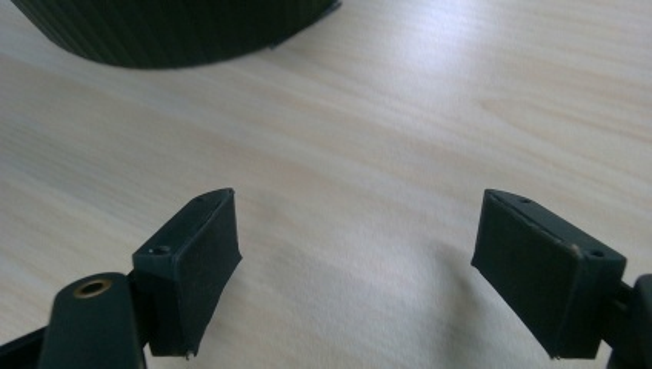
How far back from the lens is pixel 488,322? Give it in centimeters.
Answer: 10.8 centimeters, roughly.
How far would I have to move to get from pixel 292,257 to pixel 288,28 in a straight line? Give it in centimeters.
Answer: Roughly 11.8 centimeters.
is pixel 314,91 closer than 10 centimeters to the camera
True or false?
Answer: false
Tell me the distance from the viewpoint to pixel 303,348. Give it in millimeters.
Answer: 106 millimeters or so.
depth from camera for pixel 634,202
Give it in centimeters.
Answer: It's 12.7 centimeters away.
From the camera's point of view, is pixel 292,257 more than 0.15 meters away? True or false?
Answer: false
